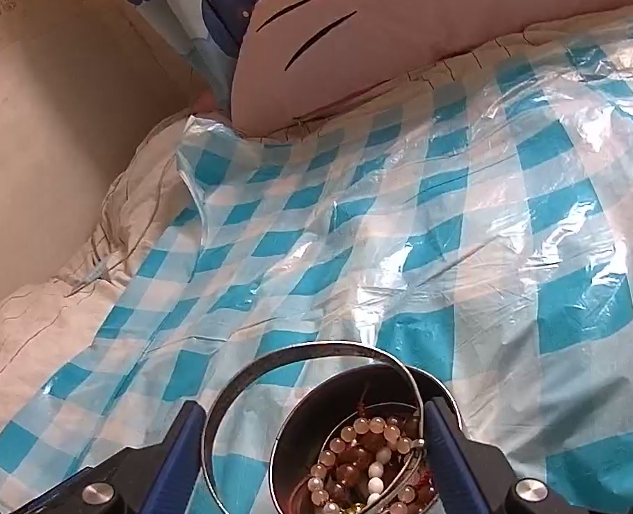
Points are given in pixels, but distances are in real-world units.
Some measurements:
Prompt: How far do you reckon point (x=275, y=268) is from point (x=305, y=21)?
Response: roughly 52.8 centimeters

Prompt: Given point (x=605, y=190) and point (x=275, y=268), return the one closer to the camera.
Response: point (x=605, y=190)

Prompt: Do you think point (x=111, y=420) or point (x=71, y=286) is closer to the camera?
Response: point (x=111, y=420)

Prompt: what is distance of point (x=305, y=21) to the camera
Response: roughly 72.3 centimeters

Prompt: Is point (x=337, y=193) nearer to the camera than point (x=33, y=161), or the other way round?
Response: point (x=337, y=193)

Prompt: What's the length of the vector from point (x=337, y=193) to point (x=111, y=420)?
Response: roughly 38.3 centimeters

